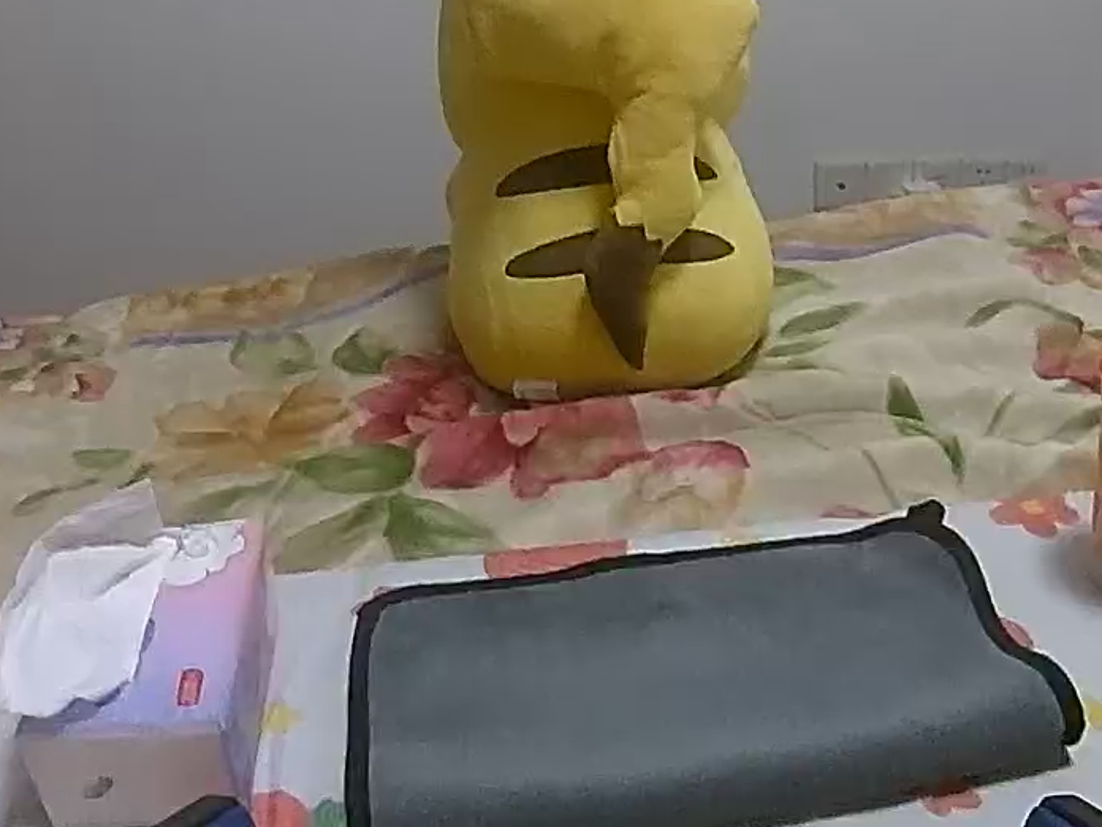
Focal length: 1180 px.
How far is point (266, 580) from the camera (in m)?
0.551
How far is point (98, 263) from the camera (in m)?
1.688
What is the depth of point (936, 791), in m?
0.467
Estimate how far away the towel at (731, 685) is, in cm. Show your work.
Real size ≈ 30.4 cm
Opposite edges: (347, 747), (1020, 640)
Size in pixels = sqrt((1020 - 347)^2 + (747 - 640)^2) = 681 px
Distance from the camera = focal length * real size / size in pixels = 1180 * 30.4 / 681 = 52.7 cm
